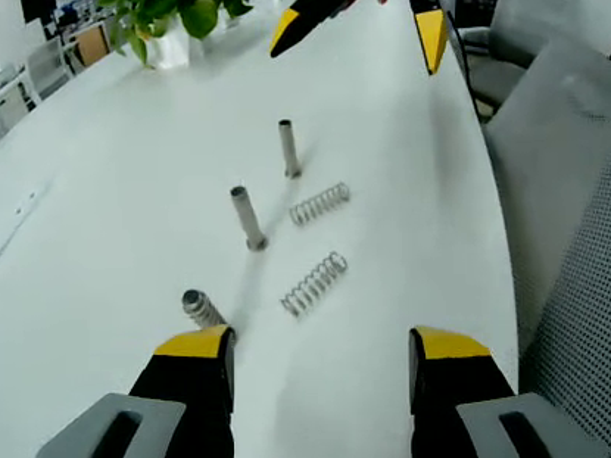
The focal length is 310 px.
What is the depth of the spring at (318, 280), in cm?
22.4
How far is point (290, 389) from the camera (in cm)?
16.3
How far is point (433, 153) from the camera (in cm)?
31.0
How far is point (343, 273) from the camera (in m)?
0.220
